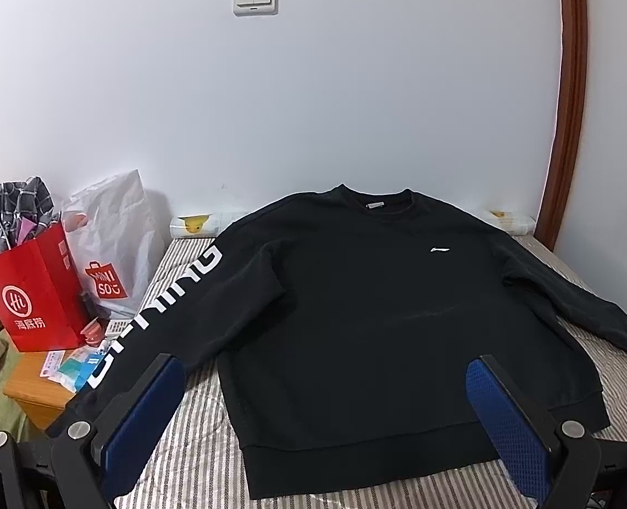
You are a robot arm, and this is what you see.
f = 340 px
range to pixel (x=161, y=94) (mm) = 607
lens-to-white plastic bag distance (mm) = 608
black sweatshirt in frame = Yes
